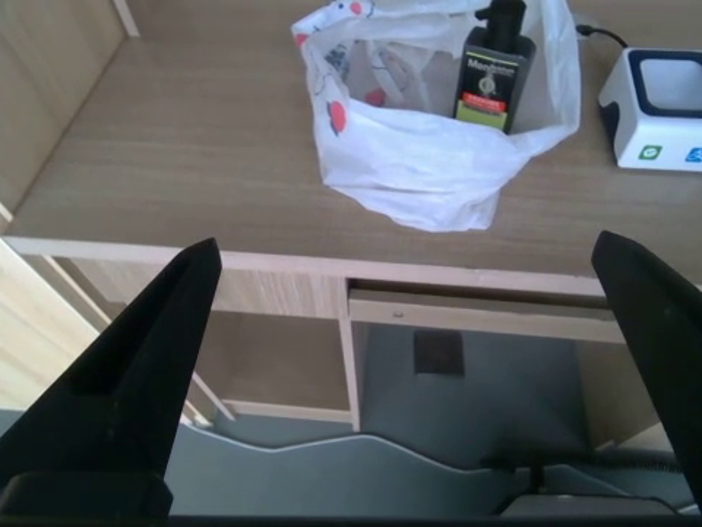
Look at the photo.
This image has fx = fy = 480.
So how far away from us is the dark pump bottle at (490, 81) in this picture (cm)? Answer in JSON. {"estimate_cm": 44.5}
Pixel (584, 365) or the white barcode scanner at (666, 101): which one is nearer the camera? Answer in JSON. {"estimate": "white barcode scanner at (666, 101)"}
How far from the camera would you say the wooden counter at (185, 191) is (cm)? Answer in JSON. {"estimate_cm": 46.6}
Give an estimate of the distance between the dark pump bottle at (490, 81) and the white shopping bag at (402, 167). [cm] Answer in JSON. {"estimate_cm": 13.5}
closer to camera: the white shopping bag at (402, 167) or pixel (508, 344)? Answer in JSON. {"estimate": "white shopping bag at (402, 167)"}
